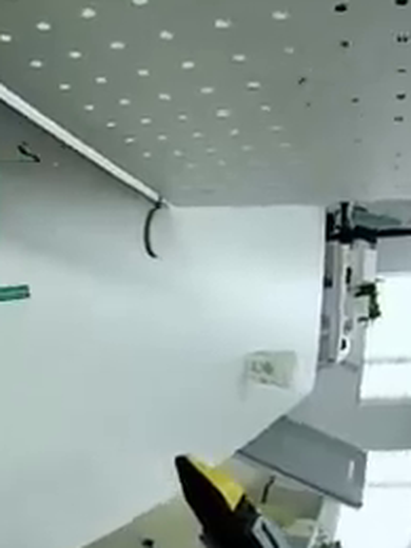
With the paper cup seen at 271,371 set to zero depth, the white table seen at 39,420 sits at -486 mm.
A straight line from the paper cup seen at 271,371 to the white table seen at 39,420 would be 543 mm long.
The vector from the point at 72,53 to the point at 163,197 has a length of 244 mm.
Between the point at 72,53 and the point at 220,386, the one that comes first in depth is the point at 72,53.
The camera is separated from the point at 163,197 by 435 mm.
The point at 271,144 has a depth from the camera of 288 mm.
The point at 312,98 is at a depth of 221 mm.
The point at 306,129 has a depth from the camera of 259 mm.
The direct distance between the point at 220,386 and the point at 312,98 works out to 527 mm.
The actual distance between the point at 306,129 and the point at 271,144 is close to 35 mm.
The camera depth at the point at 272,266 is 968 mm.
